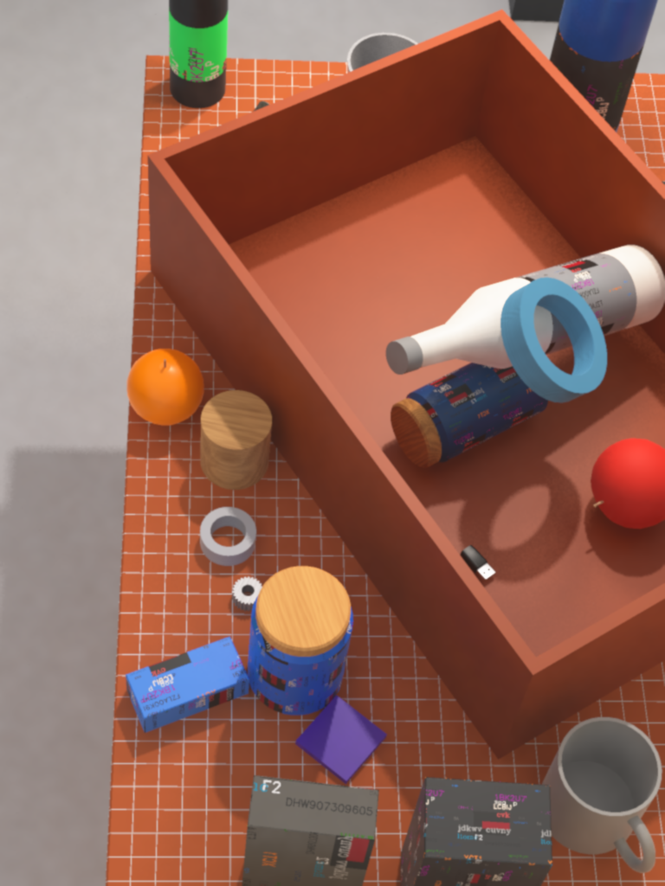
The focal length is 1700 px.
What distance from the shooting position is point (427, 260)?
1.723 metres

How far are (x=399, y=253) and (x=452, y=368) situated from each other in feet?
0.482

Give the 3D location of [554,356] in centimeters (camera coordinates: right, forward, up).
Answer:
(21.8, 167.0, 8.5)

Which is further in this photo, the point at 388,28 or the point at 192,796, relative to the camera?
the point at 388,28

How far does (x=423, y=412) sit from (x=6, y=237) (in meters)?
1.124

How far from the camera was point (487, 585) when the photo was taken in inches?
60.14

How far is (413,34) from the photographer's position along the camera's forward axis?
276.4 centimetres

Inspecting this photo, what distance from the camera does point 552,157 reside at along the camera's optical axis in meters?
1.705

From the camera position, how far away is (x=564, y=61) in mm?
1705

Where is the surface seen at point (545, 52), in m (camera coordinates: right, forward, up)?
(0.347, 2.765, 0.635)

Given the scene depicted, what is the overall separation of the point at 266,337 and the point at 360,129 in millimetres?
310

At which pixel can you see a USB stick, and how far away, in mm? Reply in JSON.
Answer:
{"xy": [477, 562], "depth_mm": 1527}

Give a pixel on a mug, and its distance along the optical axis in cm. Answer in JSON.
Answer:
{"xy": [606, 783], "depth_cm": 143.3}

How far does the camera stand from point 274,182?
5.498 feet

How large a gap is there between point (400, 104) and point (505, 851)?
2.591ft

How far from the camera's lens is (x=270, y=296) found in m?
1.684

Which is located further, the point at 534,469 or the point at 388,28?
the point at 388,28

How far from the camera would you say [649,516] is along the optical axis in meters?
1.520

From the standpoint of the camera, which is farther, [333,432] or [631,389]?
[631,389]
